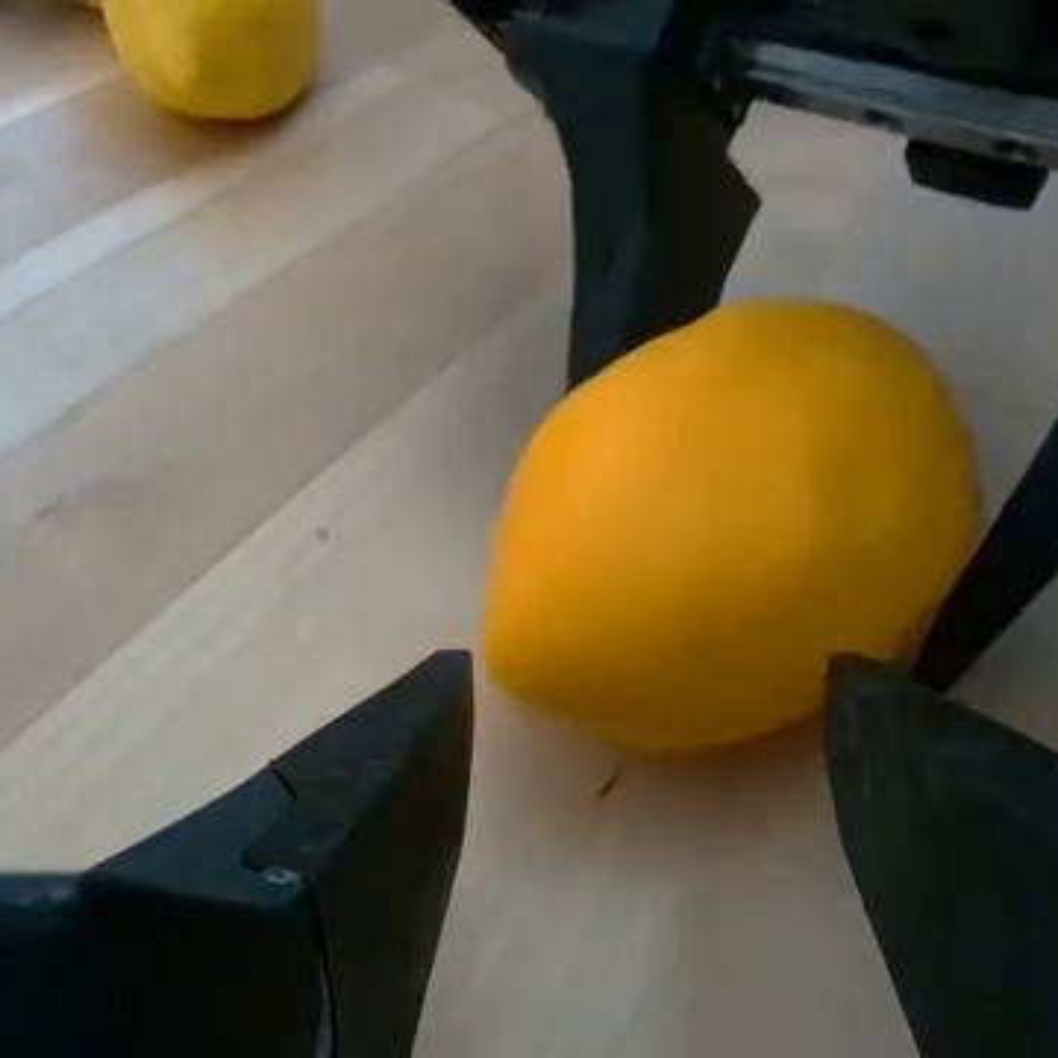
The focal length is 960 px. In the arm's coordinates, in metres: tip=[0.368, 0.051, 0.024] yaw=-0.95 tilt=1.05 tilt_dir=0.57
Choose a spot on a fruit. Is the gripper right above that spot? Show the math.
Fruit: pixel (736, 527)
Where the gripper would land: (590, 827)
Gap right in the picture ≈ 0.011 m
Gap up in the picture ≈ 0.015 m
Picture right, in the arm's axes = (cos(yaw), sin(yaw)) = (cos(-0.95), sin(-0.95)) = (0.582, -0.813)
Picture up, in the arm's axes = (-sin(yaw), cos(yaw)) = (0.813, 0.582)
Move = gap right × picture right + gap up × picture up = 0.011 × (0.582, -0.813) + 0.015 × (0.813, 0.582) = (0.019, 0.000) m
Target = tip + move = (0.368, 0.051) + (0.019, 0.000) = (0.387, 0.051) m
Distance to move = √(0.019² + 0.000²) = 0.019 m
Lined up (within 0.02 m)? 0.019 < 0.02, so yes
